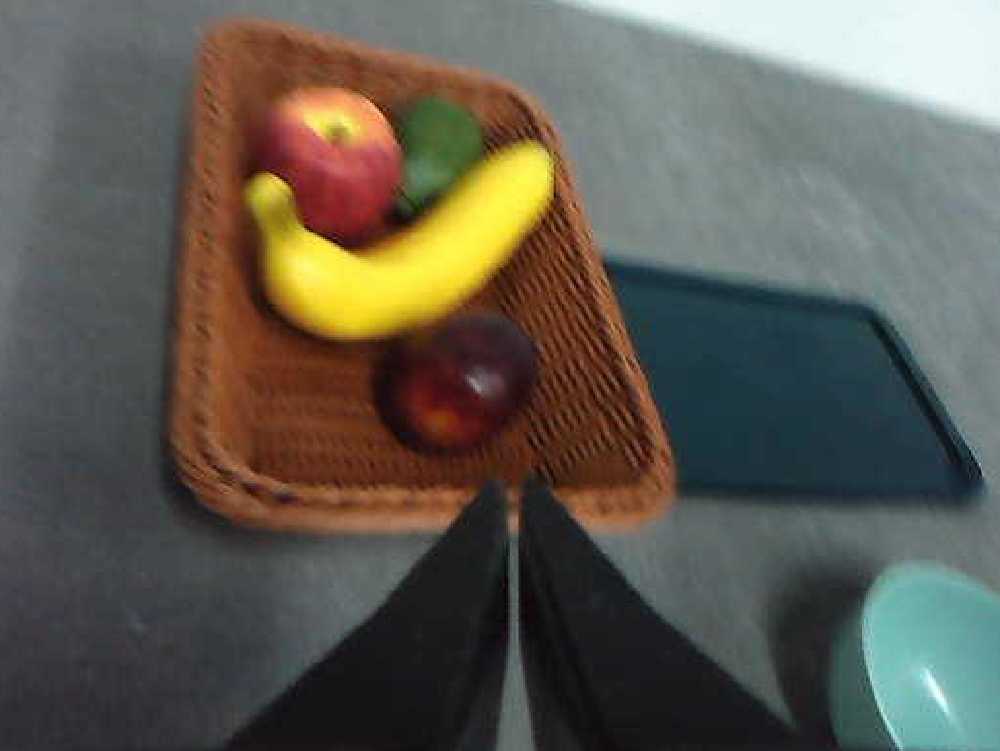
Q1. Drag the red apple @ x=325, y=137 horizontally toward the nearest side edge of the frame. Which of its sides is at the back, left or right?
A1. right

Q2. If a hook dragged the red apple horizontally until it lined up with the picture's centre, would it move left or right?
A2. right

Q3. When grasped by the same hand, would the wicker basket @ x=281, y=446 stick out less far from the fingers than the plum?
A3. no

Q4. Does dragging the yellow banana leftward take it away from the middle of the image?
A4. yes

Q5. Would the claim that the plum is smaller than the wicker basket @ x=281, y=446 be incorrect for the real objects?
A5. no

